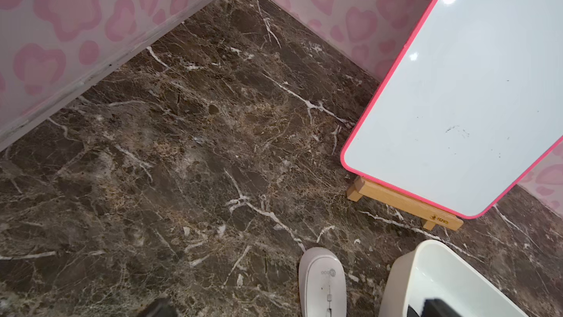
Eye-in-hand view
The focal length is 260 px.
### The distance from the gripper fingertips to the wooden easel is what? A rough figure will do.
37 cm

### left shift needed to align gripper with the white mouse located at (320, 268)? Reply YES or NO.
NO

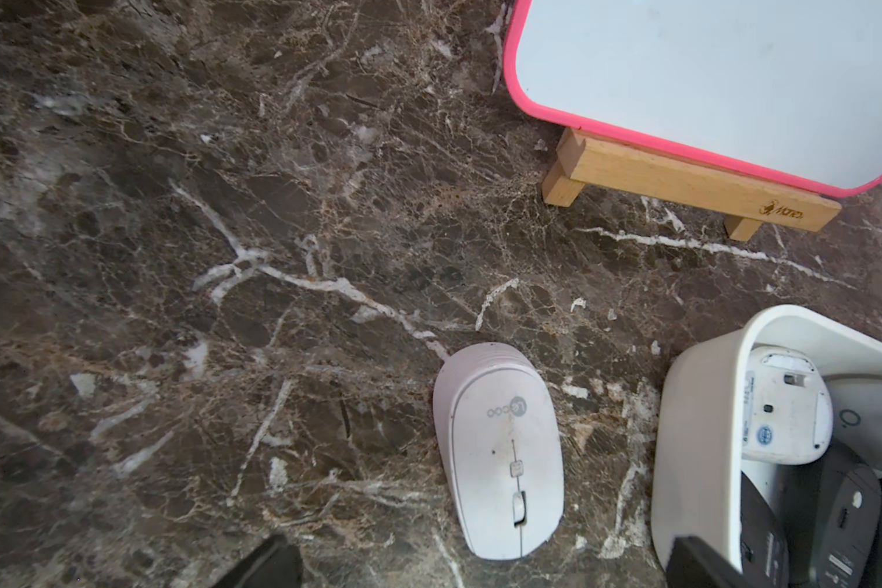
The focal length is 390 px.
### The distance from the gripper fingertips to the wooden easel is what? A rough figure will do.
18 cm

